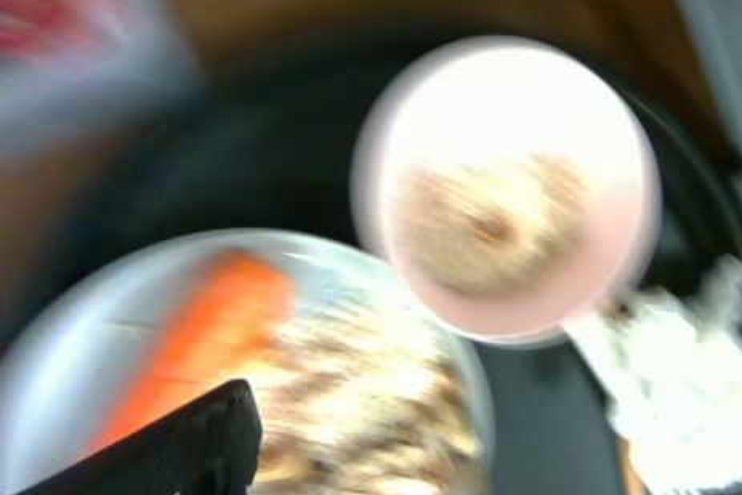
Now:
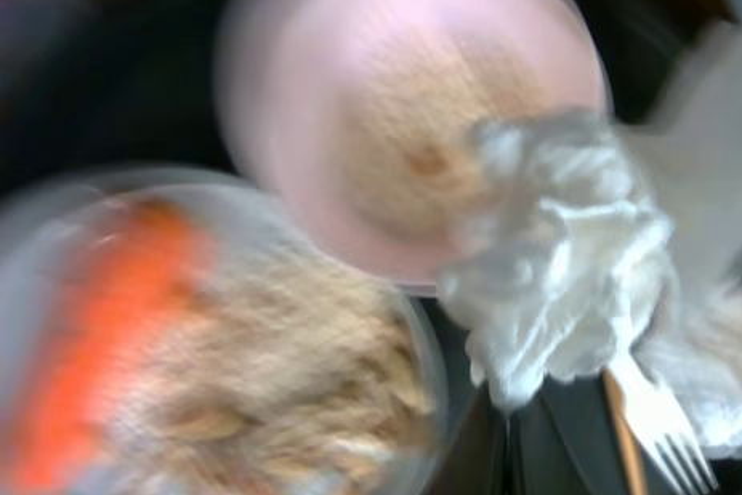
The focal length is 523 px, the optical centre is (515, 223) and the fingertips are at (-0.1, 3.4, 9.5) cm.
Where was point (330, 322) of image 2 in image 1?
[392, 369]
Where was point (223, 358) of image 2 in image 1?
[297, 406]
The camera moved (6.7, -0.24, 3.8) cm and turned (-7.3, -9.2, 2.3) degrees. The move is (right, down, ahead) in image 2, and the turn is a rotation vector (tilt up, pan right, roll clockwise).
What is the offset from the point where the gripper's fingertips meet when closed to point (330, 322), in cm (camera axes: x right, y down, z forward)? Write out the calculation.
Match in image 1: (392, 369)
Lens distortion: small
With the camera's turn undone = (392, 369) rotated by (7.3, 9.2, -2.3) degrees = (485, 300)
Shift in x = 485 - 330 = 155 px
Pixels from centre = 485 - 515 = -30 px
Depth = (focal length * move right - pixels from centre * move ahead) / shift = (523 * 6.7 - (-30) * 3.8) / 155 = (3504.1 - (-114)) / 155 = 3618.1 / 155 = 23.3 cm
Right of the camera = (x - centre x) * depth / focal length = (330 - 515) * 23.3 / 523 = -8.2 cm
Down from the camera = (y - centre y) * depth / focal length = (322 - 223) * 23.3 / 523 = 4.4 cm
Offset = (right, down, depth) - fingertips = (-8.2, 4.4, 23.3) - (-0.1, 3.4, 9.5) = (-8.1, 1.0, 13.8) cm
Would the fingertips close on that exact spot? no
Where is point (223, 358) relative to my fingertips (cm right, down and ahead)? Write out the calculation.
Match in image 1: (297, 406)
Lens distortion: small
With the camera's turn undone = (297, 406) rotated by (7.3, 9.2, -2.3) degrees = (401, 333)
Shift in x = 401 - 223 = 178 px
Pixels from centre = 401 - 515 = -114 px
Depth = (focal length * move right - pixels from centre * move ahead) / shift = (523 * 6.7 - (-114) * 3.8) / 178 = (3504.1 - (-433.2)) / 178 = 3937.3 / 178 = 22.1 cm
Right of the camera: about -12.5 cm
Down from the camera: about 5.7 cm
Offset = (right, down, depth) - fingertips = (-12.5, 5.7, 22.1) - (-0.1, 3.4, 9.5) = (-12.4, 2.3, 12.6) cm
Would the fingertips close on that exact spot? no
